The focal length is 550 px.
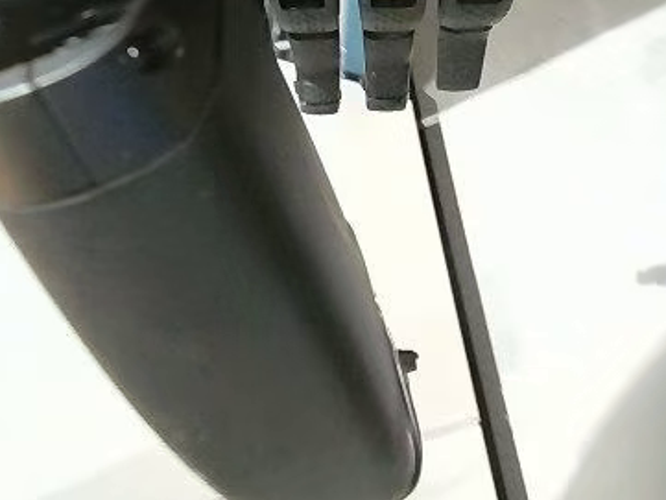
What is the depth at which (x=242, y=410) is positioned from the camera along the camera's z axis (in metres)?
0.076

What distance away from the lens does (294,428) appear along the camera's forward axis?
0.264ft

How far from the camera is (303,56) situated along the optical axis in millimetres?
146

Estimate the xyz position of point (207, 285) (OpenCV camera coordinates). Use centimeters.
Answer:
(-1.4, 0.4, 6.2)

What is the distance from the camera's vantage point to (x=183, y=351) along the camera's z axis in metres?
0.067

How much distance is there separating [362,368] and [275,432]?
15 mm

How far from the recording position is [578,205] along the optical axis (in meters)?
0.691

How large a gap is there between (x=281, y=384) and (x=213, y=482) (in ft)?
0.073

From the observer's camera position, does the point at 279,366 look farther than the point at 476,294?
No

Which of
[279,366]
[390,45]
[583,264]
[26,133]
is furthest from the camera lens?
[583,264]

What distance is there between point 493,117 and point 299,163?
2.520 ft

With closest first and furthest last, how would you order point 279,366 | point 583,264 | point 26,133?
point 26,133 → point 279,366 → point 583,264

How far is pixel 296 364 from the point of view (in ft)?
0.241

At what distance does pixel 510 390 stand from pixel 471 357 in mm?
64

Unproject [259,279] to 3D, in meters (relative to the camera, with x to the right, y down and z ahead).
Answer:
(-0.008, 0.003, 0.065)

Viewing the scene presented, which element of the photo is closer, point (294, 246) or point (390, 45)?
point (294, 246)

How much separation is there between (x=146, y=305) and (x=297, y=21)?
3.64 inches

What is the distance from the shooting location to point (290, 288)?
0.221 ft

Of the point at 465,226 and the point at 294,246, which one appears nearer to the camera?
the point at 294,246

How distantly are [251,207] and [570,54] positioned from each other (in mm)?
757

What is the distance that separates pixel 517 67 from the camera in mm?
754

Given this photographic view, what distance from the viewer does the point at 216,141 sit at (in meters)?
0.055

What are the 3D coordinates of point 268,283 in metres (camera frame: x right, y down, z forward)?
(-0.007, 0.004, 0.065)
